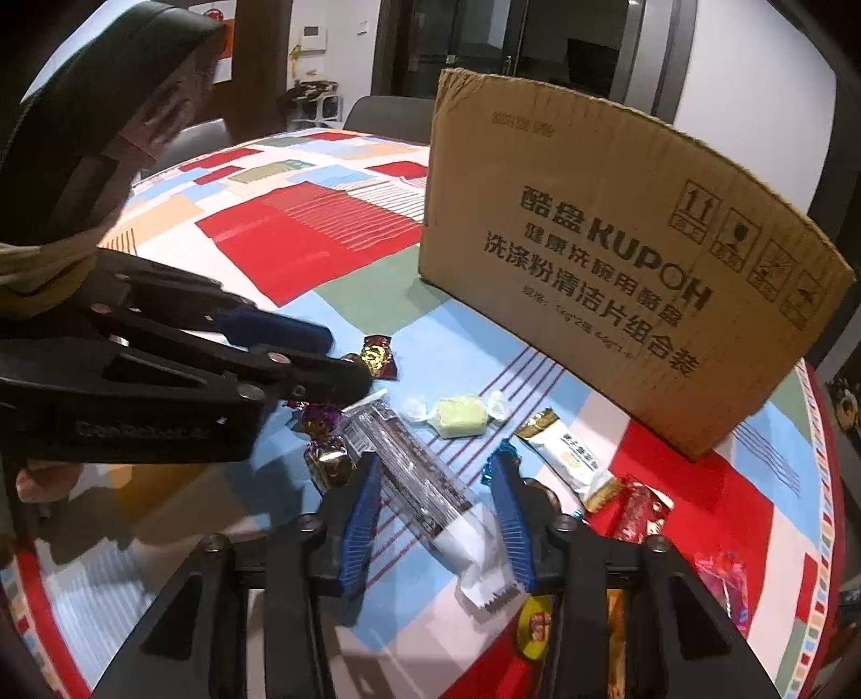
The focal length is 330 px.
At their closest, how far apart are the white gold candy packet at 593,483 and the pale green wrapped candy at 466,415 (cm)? 1.7 centimeters
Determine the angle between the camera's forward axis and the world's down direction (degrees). 45 deg
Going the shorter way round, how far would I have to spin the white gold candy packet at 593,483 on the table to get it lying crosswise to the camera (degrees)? 57 deg
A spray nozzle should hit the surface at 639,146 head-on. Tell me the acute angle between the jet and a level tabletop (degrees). 1 deg
